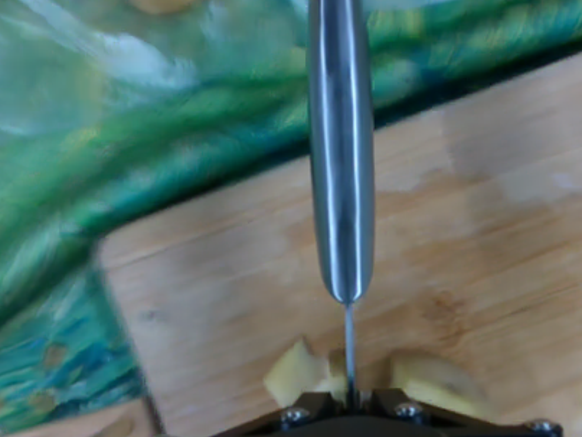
1. In three-dimensional space, how far apart are the spot at pixel (247, 71) and the spot at pixel (13, 279)?
A) 7.2 cm B) 14.2 cm C) 27.9 cm D) 54.9 cm
B
2. Distance, the spot at pixel (434, 378) to the spot at pixel (442, 312)?
A) 4.5 cm B) 6.9 cm C) 3.0 cm D) 1.9 cm
C
3. Next: the spot at pixel (357, 263) or the spot at pixel (247, 71), which is closer to the camera?
A) the spot at pixel (357, 263) B) the spot at pixel (247, 71)
A
4. Report the depth value at the spot at pixel (13, 279).
A) 65.8 cm B) 31.1 cm
B
